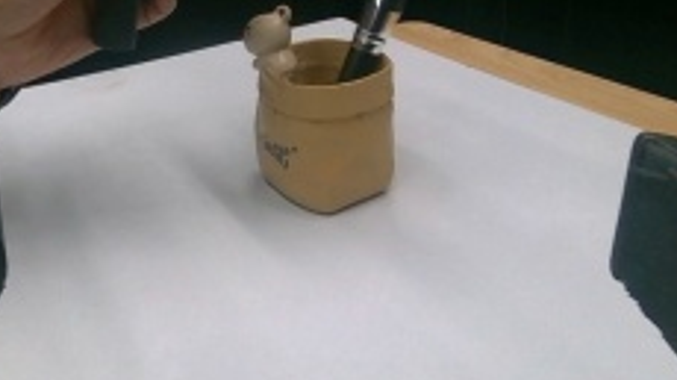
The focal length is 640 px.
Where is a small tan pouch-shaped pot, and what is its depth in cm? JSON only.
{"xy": [322, 119], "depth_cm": 32.9}
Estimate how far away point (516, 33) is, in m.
1.526
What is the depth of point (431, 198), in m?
0.360
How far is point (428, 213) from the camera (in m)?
0.346
